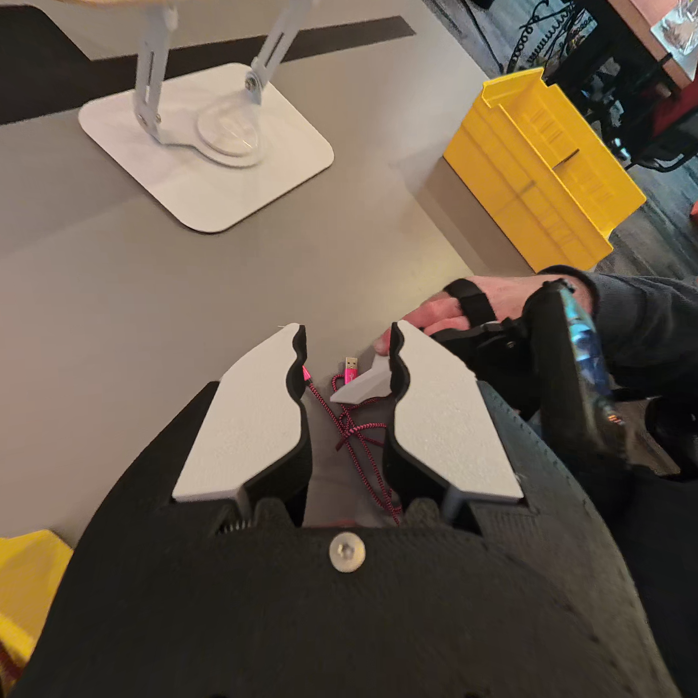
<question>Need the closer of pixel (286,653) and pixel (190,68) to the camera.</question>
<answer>pixel (286,653)</answer>
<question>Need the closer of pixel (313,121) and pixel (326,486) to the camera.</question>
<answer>pixel (326,486)</answer>
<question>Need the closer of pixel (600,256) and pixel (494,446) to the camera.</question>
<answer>pixel (494,446)</answer>
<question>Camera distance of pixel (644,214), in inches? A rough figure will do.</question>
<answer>about 104 in</answer>
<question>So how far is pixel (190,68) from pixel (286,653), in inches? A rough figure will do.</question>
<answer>about 20 in</answer>
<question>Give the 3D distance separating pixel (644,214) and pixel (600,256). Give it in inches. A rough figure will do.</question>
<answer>about 134 in</answer>
